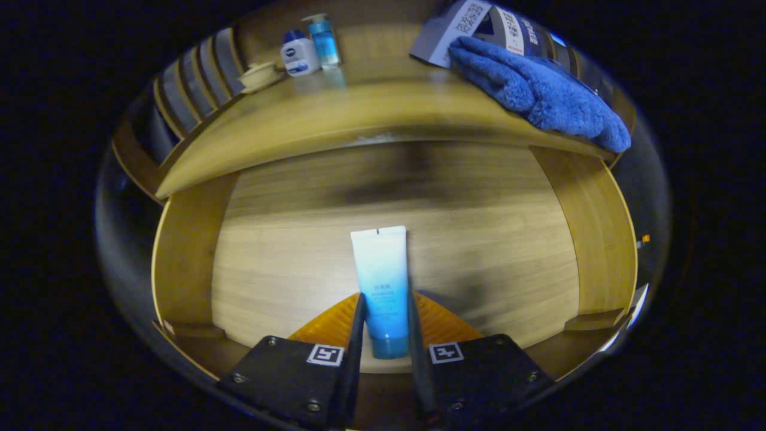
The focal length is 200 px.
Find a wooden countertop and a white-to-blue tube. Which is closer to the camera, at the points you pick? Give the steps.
Wooden countertop: at (358, 114), depth ~ 10.5 cm
White-to-blue tube: at (380, 281), depth ~ 14.0 cm
Depths: 10.5 < 14.0
Closer to the camera: wooden countertop
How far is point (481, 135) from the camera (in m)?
0.098
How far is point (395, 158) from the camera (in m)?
0.244
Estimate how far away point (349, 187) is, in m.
0.228
